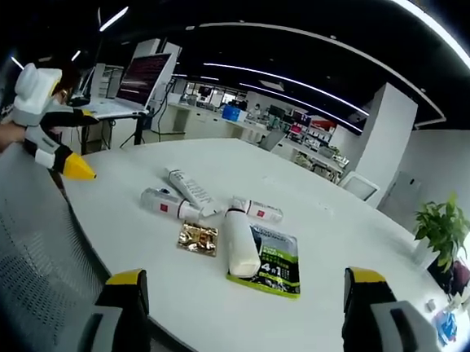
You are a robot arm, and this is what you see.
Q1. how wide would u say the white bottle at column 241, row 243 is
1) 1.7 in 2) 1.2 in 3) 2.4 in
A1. 1

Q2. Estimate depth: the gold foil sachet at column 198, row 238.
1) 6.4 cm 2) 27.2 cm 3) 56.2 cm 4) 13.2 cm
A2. 2

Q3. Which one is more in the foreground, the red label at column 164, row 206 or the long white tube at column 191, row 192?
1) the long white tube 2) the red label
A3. 2

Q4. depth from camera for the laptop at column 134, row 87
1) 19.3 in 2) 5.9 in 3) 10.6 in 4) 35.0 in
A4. 1

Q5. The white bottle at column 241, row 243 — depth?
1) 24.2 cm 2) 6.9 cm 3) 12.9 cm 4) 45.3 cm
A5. 1

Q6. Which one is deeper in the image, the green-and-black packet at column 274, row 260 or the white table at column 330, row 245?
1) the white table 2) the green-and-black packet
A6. 1

